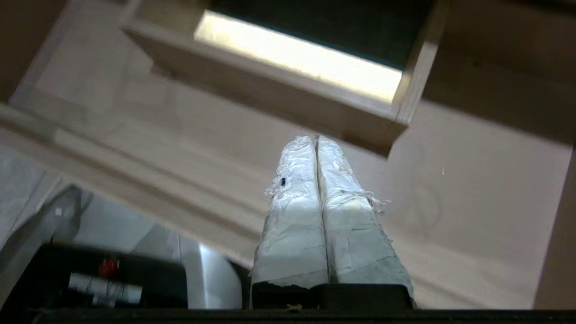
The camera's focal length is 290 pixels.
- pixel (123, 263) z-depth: 46.0cm
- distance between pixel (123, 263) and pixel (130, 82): 30.5cm
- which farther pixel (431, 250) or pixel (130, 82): pixel (130, 82)
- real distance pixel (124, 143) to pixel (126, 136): 1.2cm
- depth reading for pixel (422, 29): 43.1cm
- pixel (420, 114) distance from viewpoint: 45.6cm
